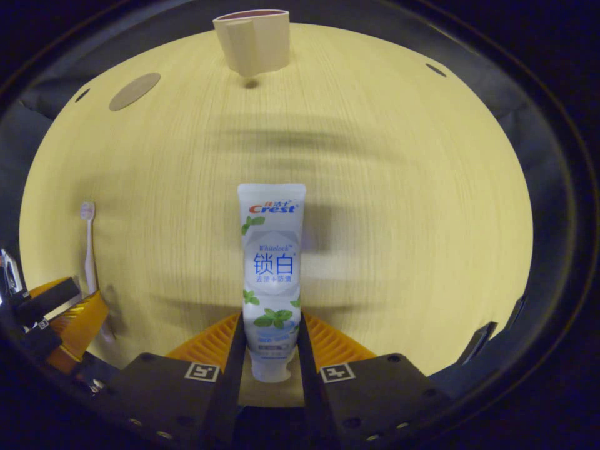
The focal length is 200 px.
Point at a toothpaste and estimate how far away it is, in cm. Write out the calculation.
Pixel: (272, 269)
Edge pixels: (243, 283), (300, 283)
Apparent size = 300 - 243 = 57 px
True size ~ 3.3 cm
Depth = focal length * true size / apparent size = 200 * 3.3 / 57 = 11.6 cm
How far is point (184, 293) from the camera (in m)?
0.142
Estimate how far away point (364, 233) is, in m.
0.141
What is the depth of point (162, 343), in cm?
13.8
